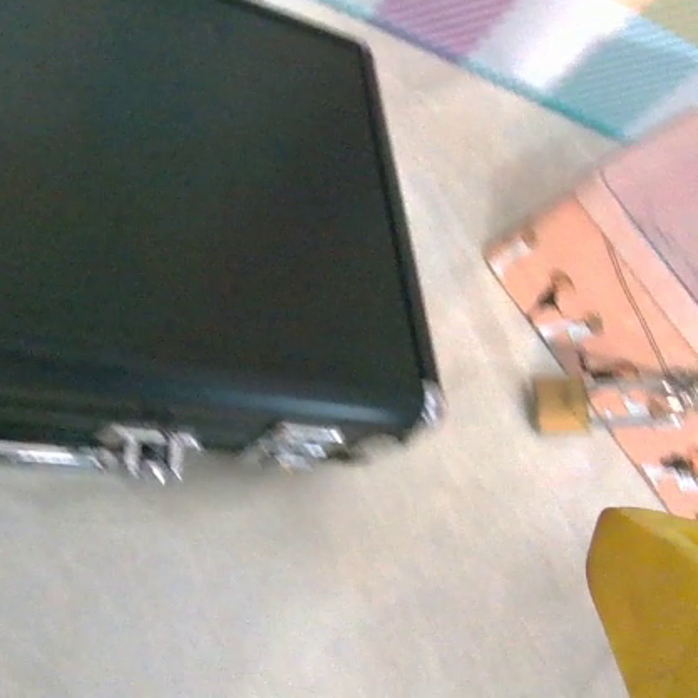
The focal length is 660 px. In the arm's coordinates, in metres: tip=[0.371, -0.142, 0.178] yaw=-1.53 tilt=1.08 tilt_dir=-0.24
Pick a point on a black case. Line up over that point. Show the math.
Black case: at (47, 179)
Where the gripper would land: (37, 638)
Offset right in the image ≈ -0.032 m
Offset up in the image ≈ 0.124 m
Image right, in the arm's axes = (cos(yaw), sin(yaw)) = (cos(-1.53), sin(-1.53)) = (0.041, -0.999)
Image up, in the arm's axes = (-sin(yaw), cos(yaw)) = (0.999, 0.041)
Move = offset right * image right + offset up * image up = -0.032 * (0.041, -0.999) + 0.124 * (0.999, 0.041) = (0.123, 0.037) m
New position = tip + move = (0.371, -0.142) + (0.123, 0.037) = (0.494, -0.105) m
Length of the move = sqrt(0.123^2 + 0.037^2) = 0.128 m
Lined up before the move (within 0.02 m)? 0.128 >= 0.02, so no
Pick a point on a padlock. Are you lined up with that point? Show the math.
Padlock: at (554, 404)
Where the gripper would land: (37, 638)
Offset right in the image ≈ 0.247 m
Offset up in the image ≈ 0.117 m
Image right, in the arm's axes = (cos(yaw), sin(yaw)) = (cos(-1.53), sin(-1.53)) = (0.041, -0.999)
Image up, in the arm's axes = (-sin(yaw), cos(yaw)) = (0.999, 0.041)
Move = offset right * image right + offset up * image up = 0.247 * (0.041, -0.999) + 0.117 * (0.999, 0.041) = (0.127, -0.242) m
New position = tip + move = (0.371, -0.142) + (0.127, -0.242) = (0.498, -0.384) m
Length of the move = sqrt(0.127^2 + (-0.242)^2) = 0.273 m
Lined up (within 0.02 m)? 0.273 >= 0.02, so no
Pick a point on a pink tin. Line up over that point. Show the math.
Pink tin: at (690, 330)
Where the gripper would land: (37, 638)
Offset right in the image ≈ 0.273 m
Offset up in the image ≈ 0.135 m
Image right, in the arm's axes = (cos(yaw), sin(yaw)) = (cos(-1.53), sin(-1.53)) = (0.041, -0.999)
Image up, in the arm's axes = (-sin(yaw), cos(yaw)) = (0.999, 0.041)
Move = offset right * image right + offset up * image up = 0.273 * (0.041, -0.999) + 0.135 * (0.999, 0.041) = (0.146, -0.267) m
New position = tip + move = (0.371, -0.142) + (0.146, -0.267) = (0.517, -0.409) m
Length of the move = sqrt(0.146^2 + (-0.267)^2) = 0.304 m
Lined up before the move (within 0.02 m)? 0.304 >= 0.02, so no
